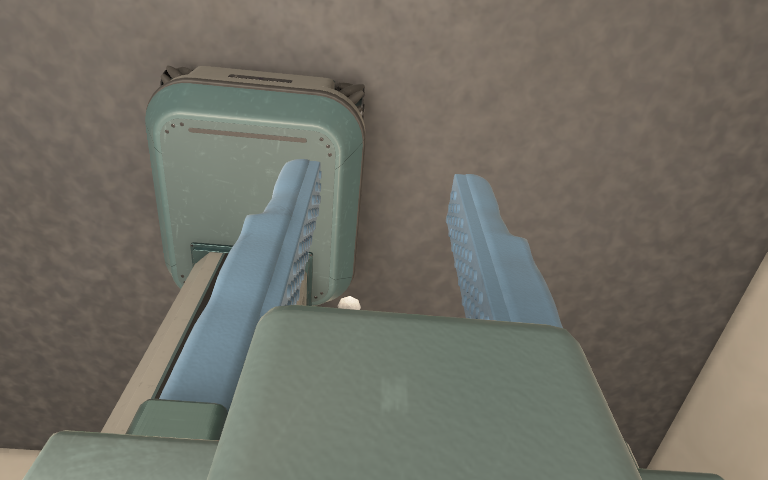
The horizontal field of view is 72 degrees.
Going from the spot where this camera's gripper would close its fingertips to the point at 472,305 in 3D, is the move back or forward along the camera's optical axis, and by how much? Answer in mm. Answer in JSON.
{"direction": "back", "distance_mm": 47}

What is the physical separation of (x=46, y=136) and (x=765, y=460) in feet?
7.056

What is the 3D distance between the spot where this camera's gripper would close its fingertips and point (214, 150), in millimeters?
1033

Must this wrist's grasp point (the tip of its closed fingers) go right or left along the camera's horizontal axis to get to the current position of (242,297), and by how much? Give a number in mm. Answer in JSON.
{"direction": "left", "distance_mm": 27}

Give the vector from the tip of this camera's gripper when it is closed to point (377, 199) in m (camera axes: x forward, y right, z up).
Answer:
(1.301, -0.018, 0.097)

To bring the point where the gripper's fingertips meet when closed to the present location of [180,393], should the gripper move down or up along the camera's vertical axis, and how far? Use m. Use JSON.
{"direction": "down", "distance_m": 0.039}

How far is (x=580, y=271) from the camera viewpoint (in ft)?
5.217

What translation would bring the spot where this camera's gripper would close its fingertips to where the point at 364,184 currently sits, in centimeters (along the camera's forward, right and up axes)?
(127.8, -5.4, 13.6)

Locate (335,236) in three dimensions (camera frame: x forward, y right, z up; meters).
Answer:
(1.231, -0.113, 0.008)

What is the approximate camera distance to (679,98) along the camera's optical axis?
131.9 cm

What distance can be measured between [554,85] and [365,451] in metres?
1.392

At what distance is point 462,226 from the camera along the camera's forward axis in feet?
0.471

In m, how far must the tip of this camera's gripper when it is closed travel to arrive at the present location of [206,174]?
1.062

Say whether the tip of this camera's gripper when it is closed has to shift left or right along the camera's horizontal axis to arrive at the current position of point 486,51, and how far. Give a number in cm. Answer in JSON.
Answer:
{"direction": "right", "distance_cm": 24.4}

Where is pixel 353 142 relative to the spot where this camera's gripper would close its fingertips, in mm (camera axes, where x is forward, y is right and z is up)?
(984, -67, 197)

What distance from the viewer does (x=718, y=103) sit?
1325mm

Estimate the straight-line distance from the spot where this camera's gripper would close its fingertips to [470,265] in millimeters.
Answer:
49

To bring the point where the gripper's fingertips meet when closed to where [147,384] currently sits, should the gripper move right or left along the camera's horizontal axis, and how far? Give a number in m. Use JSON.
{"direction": "left", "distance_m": 0.393}

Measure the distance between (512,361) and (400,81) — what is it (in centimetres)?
131.7

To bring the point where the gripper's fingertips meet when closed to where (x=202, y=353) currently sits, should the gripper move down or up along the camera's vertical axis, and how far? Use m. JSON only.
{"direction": "down", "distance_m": 0.034}
